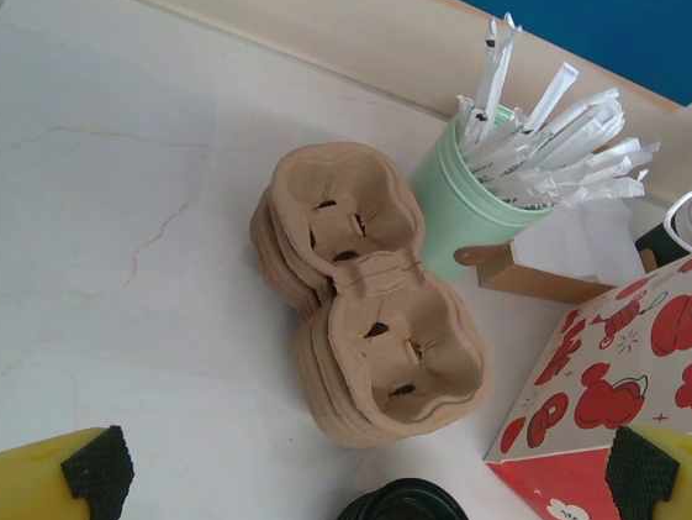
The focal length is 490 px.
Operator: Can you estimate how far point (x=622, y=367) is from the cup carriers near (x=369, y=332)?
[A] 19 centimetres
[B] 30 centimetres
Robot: [A]
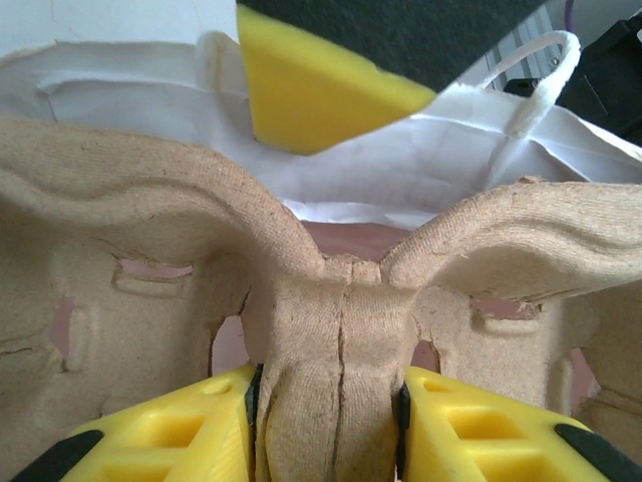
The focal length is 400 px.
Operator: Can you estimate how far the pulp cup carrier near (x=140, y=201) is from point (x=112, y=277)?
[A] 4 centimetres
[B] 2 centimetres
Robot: [A]
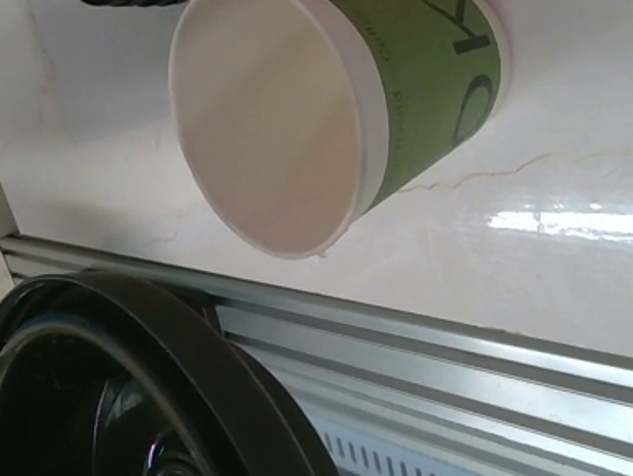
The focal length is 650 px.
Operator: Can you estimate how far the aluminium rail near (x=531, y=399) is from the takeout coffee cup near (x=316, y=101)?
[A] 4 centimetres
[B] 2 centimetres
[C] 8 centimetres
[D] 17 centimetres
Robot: [D]
